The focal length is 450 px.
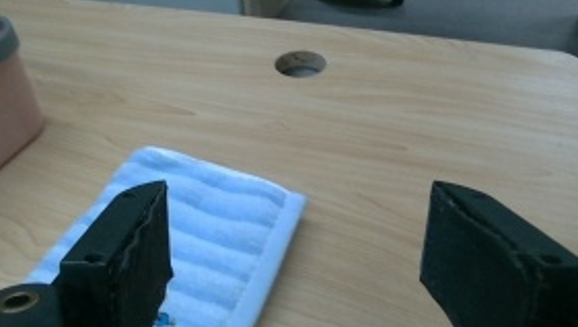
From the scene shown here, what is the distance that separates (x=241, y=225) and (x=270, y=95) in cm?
16.7

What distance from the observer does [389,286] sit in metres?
0.253

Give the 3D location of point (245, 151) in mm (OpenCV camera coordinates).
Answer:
(-33, -9, 340)

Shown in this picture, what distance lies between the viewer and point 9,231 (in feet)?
0.934

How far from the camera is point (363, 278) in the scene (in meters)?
0.257

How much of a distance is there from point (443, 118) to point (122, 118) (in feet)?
0.873

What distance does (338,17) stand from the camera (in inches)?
71.24

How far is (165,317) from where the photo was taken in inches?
8.66

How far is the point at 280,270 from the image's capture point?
262 millimetres

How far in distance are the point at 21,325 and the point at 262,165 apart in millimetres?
273

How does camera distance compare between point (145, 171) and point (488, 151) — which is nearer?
point (145, 171)

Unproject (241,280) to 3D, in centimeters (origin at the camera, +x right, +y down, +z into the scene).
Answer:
(-2.5, 6.3, 23.5)

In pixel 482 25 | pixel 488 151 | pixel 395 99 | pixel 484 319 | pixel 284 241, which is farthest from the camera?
pixel 482 25

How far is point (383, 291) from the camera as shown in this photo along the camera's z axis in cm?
25.1

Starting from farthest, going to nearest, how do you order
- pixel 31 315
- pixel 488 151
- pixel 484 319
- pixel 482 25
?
pixel 482 25
pixel 488 151
pixel 484 319
pixel 31 315

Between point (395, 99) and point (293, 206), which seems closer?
point (293, 206)

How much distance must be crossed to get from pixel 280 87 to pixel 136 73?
0.473 feet

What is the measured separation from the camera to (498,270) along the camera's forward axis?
7.6 centimetres

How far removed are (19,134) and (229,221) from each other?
201 millimetres

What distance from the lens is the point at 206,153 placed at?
0.340 meters

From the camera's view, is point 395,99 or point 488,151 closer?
point 488,151

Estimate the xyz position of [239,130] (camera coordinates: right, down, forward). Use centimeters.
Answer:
(-4.0, -2.6, 36.1)

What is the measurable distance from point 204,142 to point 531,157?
0.790 ft
